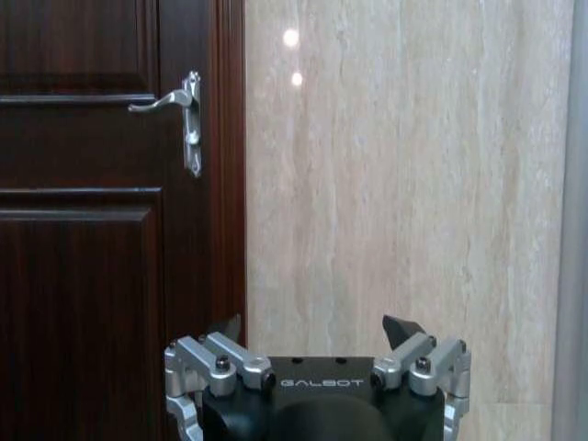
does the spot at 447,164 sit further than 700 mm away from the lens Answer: No.
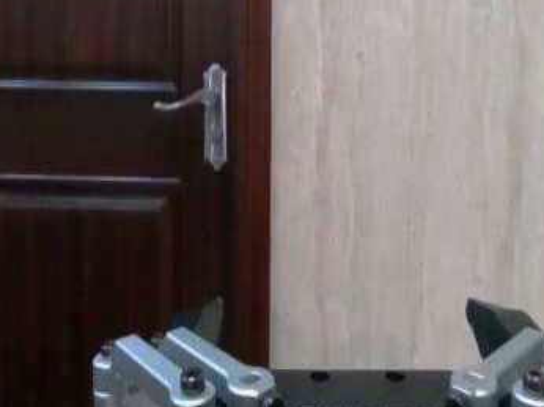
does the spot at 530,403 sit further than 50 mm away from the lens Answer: Yes.
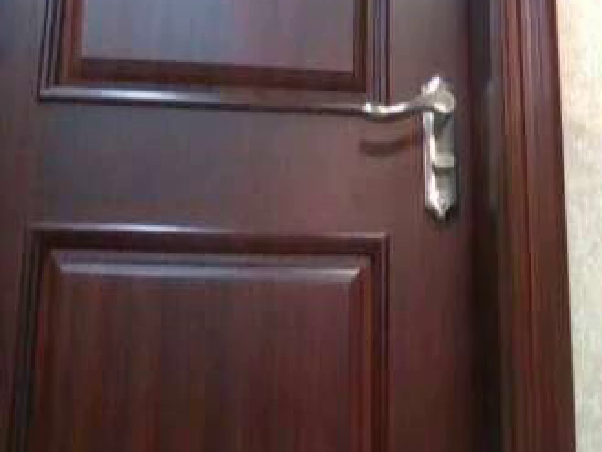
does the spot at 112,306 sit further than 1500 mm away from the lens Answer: No.
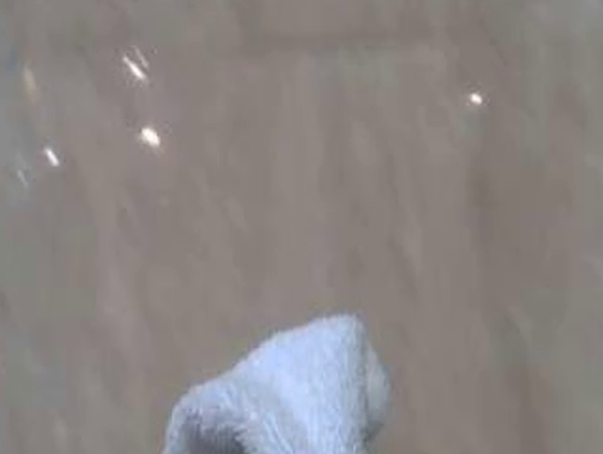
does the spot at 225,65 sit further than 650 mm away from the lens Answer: No.
